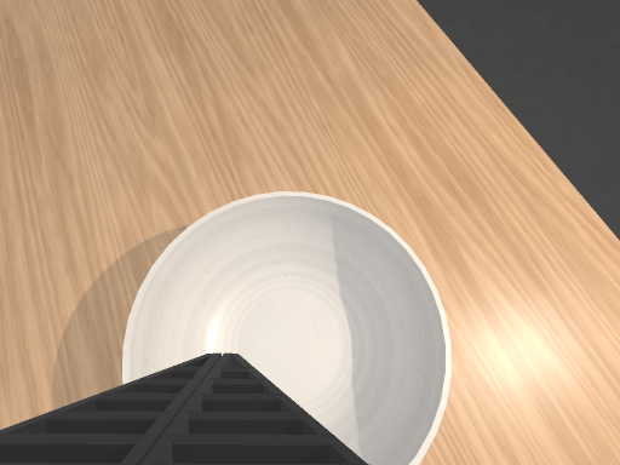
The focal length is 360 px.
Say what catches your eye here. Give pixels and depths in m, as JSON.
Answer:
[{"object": "bowl", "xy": [305, 316], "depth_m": 0.230}]

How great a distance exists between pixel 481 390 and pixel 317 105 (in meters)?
0.246

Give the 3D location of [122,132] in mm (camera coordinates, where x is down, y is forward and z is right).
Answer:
(-79, 281, -147)

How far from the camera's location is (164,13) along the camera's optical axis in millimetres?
338

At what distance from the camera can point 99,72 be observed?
30.3 centimetres

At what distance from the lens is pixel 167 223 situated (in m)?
0.253

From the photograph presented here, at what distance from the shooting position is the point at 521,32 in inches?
69.30

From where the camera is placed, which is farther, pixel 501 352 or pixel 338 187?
pixel 338 187

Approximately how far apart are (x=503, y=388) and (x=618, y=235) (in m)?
1.508

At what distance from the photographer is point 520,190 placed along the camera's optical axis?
0.288 meters

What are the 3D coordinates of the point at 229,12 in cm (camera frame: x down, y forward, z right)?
(-21.3, 34.6, -7.8)

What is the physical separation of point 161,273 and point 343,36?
283mm

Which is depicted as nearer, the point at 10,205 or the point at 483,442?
the point at 483,442

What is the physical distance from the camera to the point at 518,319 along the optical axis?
24.5cm

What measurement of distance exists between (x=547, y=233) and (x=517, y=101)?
1594 millimetres

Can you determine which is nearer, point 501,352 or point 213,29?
point 501,352

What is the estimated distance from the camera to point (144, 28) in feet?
1.077

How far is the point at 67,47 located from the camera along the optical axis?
31.2 cm
